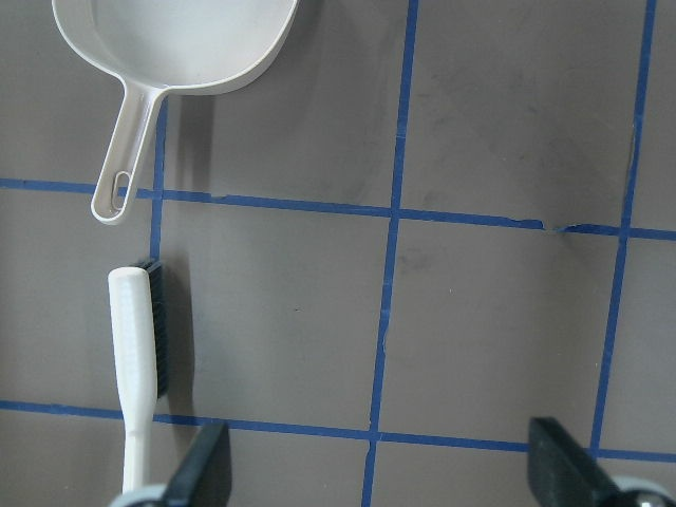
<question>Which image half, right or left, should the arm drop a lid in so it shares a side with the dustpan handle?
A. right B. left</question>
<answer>B. left</answer>
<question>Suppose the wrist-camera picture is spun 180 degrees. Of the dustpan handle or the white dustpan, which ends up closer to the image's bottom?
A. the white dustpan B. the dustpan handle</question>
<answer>A. the white dustpan</answer>
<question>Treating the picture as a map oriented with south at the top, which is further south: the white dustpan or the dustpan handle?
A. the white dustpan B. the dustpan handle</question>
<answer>A. the white dustpan</answer>
